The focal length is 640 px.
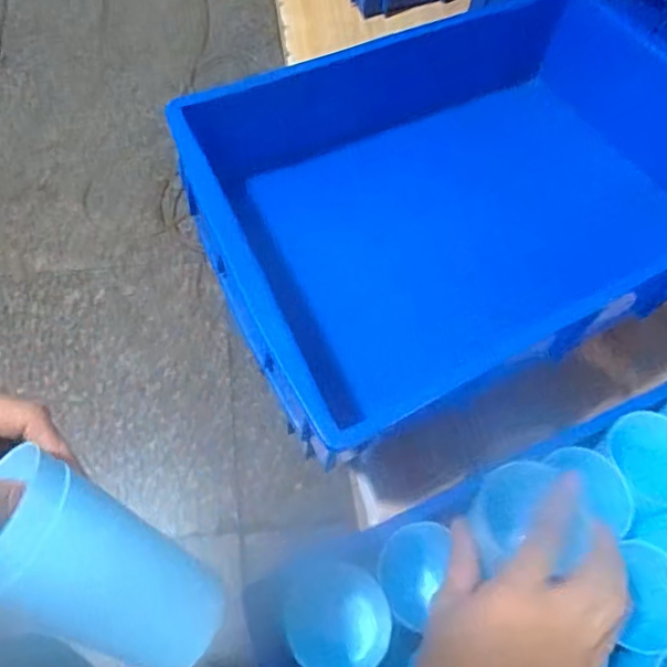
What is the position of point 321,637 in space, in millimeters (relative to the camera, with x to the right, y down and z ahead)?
(-11, 220, 502)

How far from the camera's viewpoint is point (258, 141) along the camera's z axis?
1.660 ft

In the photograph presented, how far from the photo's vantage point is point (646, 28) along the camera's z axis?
0.572 meters

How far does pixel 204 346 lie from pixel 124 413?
0.680ft

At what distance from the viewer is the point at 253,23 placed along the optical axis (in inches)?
72.08

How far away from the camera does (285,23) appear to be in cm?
75.9

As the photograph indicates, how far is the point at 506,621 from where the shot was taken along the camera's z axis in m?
0.363

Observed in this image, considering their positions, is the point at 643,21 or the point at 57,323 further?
the point at 57,323

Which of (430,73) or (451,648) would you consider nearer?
(451,648)

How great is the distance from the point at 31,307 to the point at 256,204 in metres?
0.969

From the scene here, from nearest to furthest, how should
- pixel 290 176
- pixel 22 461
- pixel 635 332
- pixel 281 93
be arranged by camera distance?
1. pixel 22 461
2. pixel 281 93
3. pixel 290 176
4. pixel 635 332

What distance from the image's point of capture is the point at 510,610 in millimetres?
365

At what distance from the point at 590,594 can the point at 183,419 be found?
1.006m

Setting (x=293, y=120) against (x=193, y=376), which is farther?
(x=193, y=376)

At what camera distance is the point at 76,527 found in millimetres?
301

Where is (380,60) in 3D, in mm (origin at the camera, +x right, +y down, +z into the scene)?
(37, -225, 509)

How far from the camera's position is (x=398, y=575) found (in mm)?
485

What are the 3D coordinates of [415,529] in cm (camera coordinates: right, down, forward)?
(5.7, 13.8, 49.1)

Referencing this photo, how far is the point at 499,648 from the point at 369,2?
0.718m

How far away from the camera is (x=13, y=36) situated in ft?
5.211

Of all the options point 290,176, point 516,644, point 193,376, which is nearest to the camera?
point 516,644

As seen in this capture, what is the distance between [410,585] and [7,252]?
121.8cm

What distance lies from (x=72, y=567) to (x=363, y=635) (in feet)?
0.846
